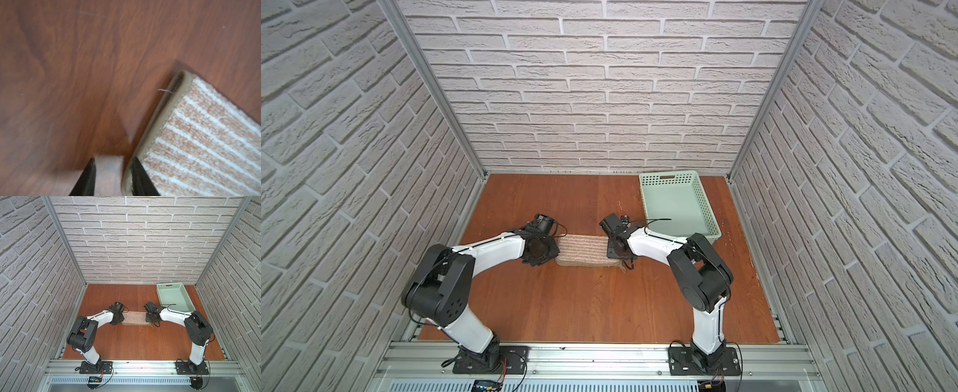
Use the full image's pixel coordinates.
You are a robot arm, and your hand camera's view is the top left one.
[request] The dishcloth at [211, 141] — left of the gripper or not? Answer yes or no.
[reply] No
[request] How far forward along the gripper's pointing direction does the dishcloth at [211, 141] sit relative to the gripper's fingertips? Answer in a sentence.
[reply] In the gripper's forward direction, the gap from the tips to the dishcloth at [211, 141] measures 1.8 cm.
